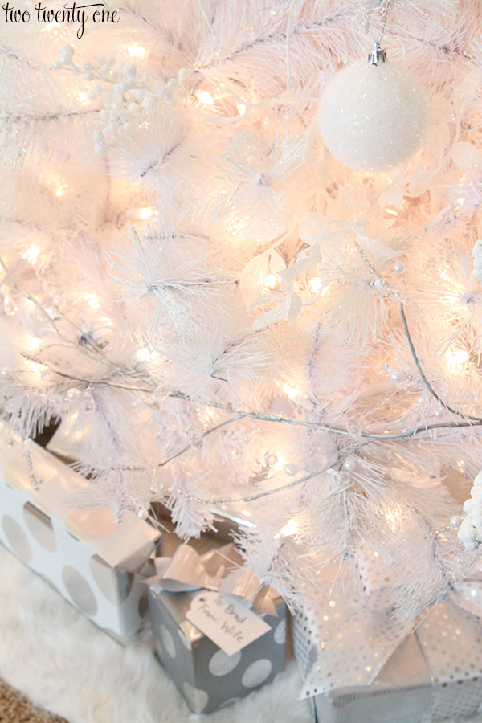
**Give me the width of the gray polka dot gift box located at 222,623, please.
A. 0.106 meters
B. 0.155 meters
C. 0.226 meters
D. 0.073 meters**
B.

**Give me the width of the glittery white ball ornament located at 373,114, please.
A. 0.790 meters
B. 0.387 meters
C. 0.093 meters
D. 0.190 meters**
C.

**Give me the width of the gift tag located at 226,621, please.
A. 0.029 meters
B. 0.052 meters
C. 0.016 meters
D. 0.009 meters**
B.

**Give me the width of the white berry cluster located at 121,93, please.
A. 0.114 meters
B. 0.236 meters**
A.

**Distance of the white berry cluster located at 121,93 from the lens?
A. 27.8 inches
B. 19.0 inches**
A.

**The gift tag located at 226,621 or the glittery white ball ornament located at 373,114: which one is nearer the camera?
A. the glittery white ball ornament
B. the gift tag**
A.

